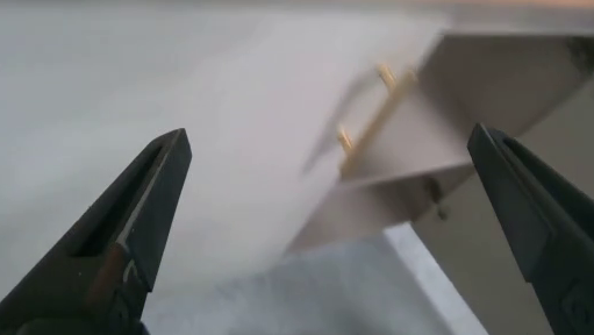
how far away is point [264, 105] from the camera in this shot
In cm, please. About 25.4 centimeters.
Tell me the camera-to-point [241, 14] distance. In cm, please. About 18.0 centimeters.
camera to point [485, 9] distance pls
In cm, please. About 25.2 centimeters.
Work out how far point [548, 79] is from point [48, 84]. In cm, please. About 65.6 centimeters.
